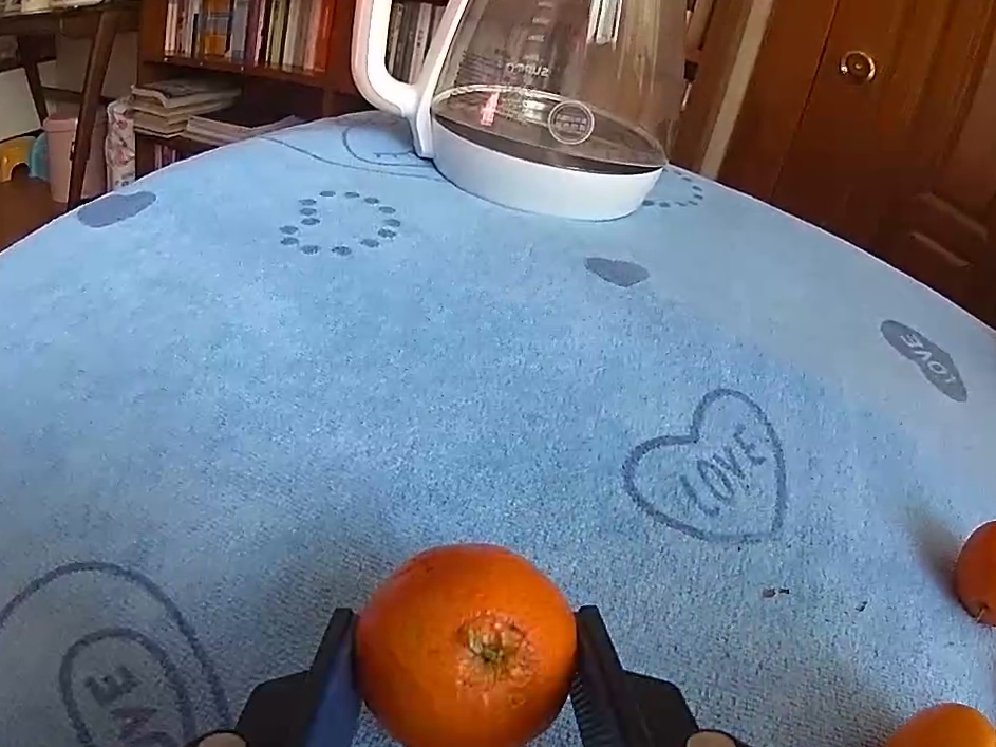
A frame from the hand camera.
Query: what depth is the orange fruit near (463, 640) at
Answer in cm.
Result: about 9.7 cm
Query: width of the orange fruit near (463, 640) (cm)?
Result: about 3.7 cm
Query: From this vantage point, how far off is the bookshelf near (316, 88) (cm)?
Result: about 146.8 cm
